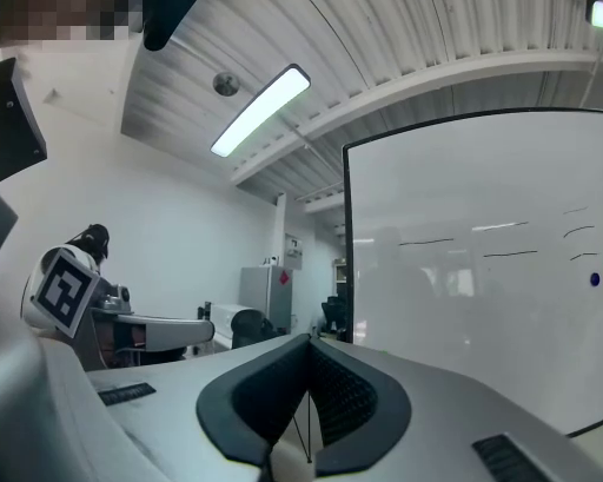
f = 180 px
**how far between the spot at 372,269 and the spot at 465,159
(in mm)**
395mm

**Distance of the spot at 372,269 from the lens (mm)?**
431mm

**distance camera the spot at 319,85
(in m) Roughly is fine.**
1.42m

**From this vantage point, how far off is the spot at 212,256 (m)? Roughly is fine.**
2.42m

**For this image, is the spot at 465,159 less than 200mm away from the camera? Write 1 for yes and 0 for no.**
0

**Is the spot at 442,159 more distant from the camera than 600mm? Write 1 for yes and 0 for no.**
0

